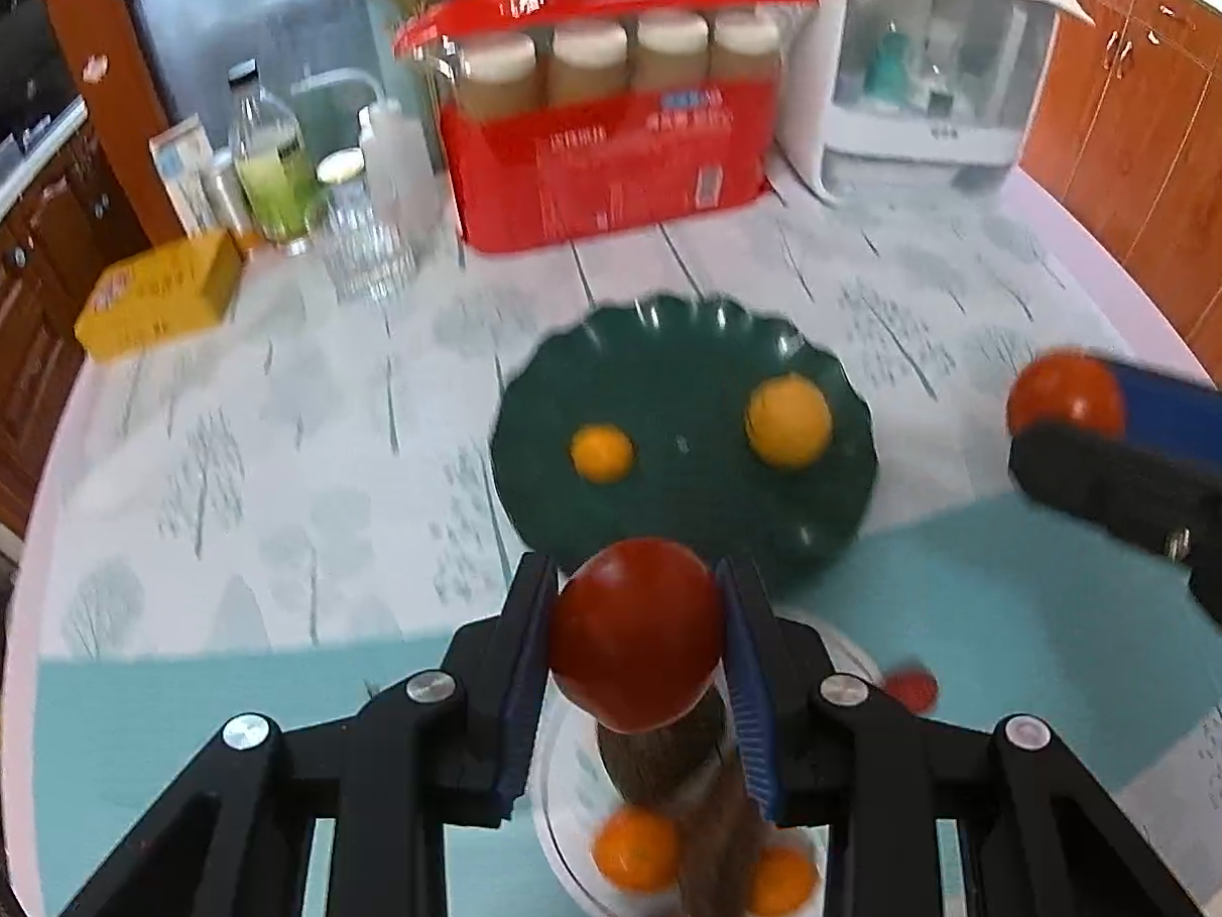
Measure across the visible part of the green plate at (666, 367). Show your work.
True size ≈ 24.3 cm
Opposite edges: (496, 419), (875, 458)
Apparent size = √((875 − 496)² + (458 − 419)²) = 381 px
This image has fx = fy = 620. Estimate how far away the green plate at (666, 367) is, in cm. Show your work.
Distance from the camera = focal length × true size ÷ apparent size = 620 × 24.3 ÷ 381 = 39.5 cm
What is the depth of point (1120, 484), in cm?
8.1
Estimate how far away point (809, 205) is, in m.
0.571
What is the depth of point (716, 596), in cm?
11.2
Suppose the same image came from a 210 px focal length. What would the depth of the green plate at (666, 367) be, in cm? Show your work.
Distance from the camera = focal length × true size ÷ apparent size = 210 × 24.3 ÷ 381 = 13.4 cm
